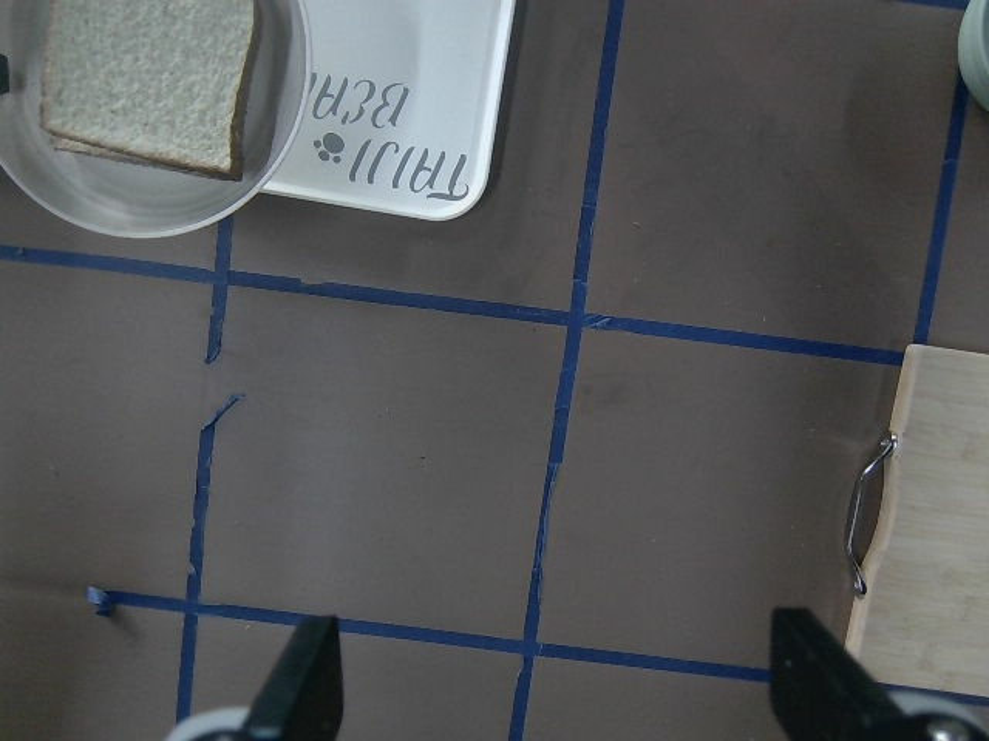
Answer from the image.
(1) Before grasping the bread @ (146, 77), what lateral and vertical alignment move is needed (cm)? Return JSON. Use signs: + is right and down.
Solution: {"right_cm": -20, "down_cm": -19}
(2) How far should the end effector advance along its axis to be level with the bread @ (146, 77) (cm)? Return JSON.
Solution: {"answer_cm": 24}
